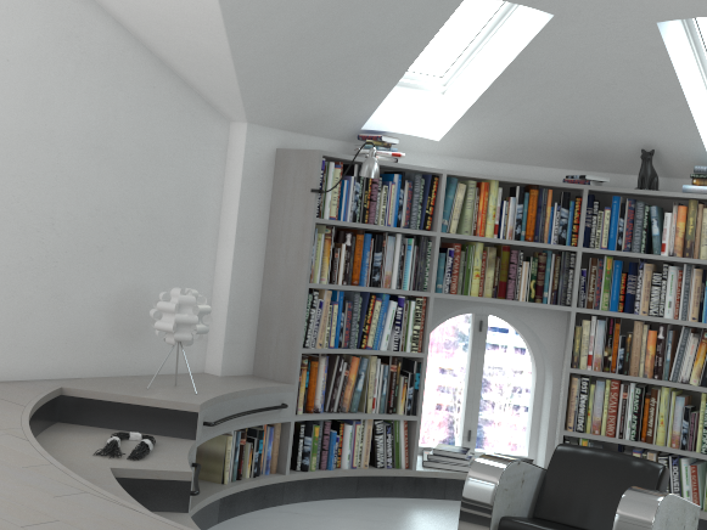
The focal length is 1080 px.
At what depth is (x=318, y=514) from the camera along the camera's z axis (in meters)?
6.14

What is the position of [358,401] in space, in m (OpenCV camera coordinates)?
(0.03, 0.83, 6.63)

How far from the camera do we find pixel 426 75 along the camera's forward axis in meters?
6.84

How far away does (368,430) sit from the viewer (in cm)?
667

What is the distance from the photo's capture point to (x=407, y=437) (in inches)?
268

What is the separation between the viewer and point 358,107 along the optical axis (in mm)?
6466

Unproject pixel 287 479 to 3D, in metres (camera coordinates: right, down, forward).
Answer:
(-0.38, 1.23, 6.26)

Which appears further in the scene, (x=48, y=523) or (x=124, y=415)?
(x=124, y=415)

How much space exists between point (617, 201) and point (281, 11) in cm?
271

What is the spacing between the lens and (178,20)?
5.28 meters

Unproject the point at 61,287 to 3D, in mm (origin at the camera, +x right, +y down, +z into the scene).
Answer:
(-1484, 115, 5412)

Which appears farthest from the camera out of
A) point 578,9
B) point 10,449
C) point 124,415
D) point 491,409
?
point 491,409

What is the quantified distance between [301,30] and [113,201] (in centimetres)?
133

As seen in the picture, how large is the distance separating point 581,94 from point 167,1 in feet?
8.83

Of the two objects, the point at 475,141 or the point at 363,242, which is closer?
the point at 363,242

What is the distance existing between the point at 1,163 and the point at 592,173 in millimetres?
3889

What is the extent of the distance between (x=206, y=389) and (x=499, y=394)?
19560 mm

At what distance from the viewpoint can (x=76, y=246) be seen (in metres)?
5.46

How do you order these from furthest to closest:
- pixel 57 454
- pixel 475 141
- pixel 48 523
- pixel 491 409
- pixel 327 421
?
pixel 491 409 > pixel 475 141 > pixel 327 421 > pixel 57 454 > pixel 48 523

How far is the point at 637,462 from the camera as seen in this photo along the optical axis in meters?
5.03

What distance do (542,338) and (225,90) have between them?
278 centimetres

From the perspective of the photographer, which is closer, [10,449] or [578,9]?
[10,449]

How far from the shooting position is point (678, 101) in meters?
6.44
